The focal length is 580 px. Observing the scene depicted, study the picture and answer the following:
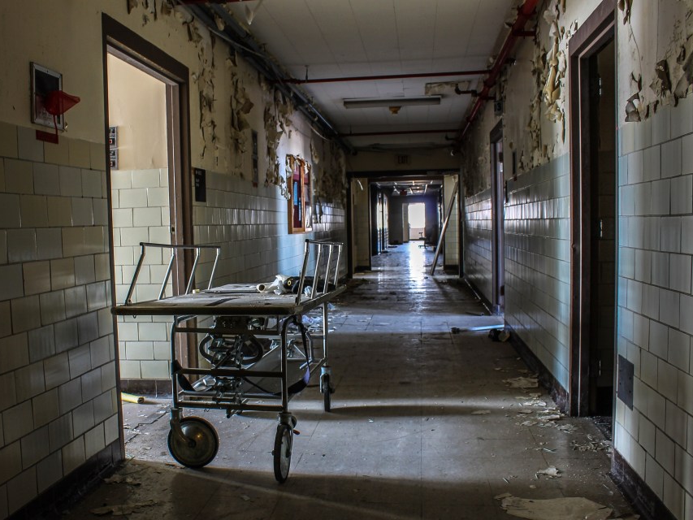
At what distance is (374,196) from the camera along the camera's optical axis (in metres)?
19.8

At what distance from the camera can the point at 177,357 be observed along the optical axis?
407 cm

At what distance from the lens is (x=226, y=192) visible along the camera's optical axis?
4614 millimetres

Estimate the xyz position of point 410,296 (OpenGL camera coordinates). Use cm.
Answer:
(101, -57, -918)

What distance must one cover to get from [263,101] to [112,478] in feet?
13.4

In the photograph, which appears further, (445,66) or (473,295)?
(473,295)

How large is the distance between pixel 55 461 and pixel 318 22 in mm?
3793

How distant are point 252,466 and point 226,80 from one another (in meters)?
3.10

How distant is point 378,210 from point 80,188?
20727mm

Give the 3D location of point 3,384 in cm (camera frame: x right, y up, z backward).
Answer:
(-125, -46, -211)

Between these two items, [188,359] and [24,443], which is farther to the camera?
[188,359]

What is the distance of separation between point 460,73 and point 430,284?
5.07 meters

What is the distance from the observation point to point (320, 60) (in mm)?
5879

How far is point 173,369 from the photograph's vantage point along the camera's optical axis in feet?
9.35

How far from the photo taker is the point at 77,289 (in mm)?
2599

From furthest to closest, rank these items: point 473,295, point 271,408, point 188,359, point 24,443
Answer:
point 473,295, point 188,359, point 271,408, point 24,443

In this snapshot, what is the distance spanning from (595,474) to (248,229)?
138 inches

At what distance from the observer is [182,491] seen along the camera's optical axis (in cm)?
259

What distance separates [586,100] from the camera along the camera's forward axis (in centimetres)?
330

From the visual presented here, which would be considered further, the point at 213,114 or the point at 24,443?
the point at 213,114

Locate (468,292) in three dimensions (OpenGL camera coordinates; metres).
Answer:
(1.99, -0.52, -9.56)

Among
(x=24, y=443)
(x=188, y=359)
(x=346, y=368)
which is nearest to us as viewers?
(x=24, y=443)

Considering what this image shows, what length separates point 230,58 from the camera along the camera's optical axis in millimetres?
4747
